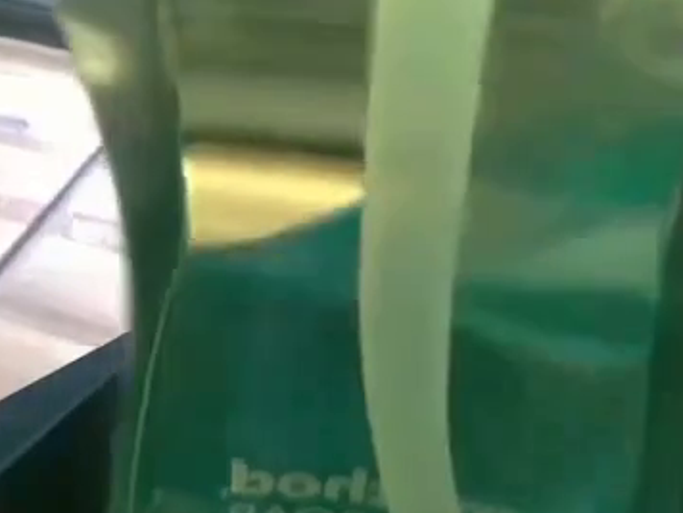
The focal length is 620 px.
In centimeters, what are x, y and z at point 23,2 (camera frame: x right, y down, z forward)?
(-19.4, -15.5, 36.4)

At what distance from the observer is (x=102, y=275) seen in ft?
0.76

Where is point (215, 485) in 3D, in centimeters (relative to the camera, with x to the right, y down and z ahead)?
(-1.3, 2.4, 6.5)

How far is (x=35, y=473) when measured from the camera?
6.5 centimetres

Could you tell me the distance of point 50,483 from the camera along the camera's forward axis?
2.71 inches

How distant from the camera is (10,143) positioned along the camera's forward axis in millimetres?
284

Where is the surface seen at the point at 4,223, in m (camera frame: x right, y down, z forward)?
(-0.138, -0.013, 0.245)

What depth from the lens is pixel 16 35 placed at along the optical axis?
35.5 cm

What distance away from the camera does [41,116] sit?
30.2 centimetres

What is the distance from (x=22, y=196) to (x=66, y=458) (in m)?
0.22

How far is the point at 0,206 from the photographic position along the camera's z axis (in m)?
0.25

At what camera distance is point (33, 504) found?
2.57 inches

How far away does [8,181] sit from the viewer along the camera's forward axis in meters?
0.26
